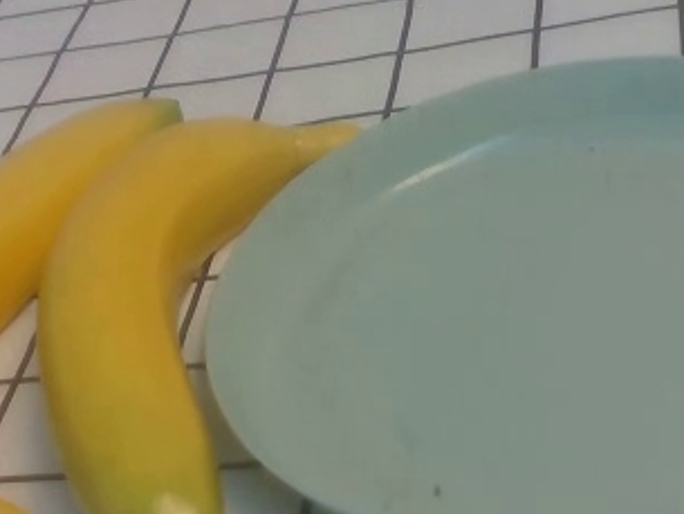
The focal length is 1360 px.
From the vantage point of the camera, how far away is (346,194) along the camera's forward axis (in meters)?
0.384

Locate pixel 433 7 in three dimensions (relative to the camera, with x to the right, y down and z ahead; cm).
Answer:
(3.3, -8.9, 49.8)

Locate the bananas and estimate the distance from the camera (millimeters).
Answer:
(122, 319), 326 millimeters

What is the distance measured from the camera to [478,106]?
395mm

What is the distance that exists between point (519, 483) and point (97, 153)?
0.178m

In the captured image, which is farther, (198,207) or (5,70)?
(5,70)

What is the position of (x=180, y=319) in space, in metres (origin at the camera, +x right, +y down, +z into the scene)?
(-0.044, 0.017, 0.368)

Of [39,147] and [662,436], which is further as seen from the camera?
[39,147]

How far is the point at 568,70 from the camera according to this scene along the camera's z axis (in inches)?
15.34

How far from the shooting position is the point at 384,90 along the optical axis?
18.09 inches

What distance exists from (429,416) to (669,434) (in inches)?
2.21

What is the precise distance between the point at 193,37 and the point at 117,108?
0.352 ft

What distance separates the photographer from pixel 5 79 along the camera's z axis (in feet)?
1.772

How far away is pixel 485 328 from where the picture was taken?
0.336m

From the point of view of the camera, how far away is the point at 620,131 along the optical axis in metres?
0.382

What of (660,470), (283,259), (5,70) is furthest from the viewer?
(5,70)

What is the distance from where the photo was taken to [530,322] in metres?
0.334

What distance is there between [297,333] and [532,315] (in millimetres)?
61
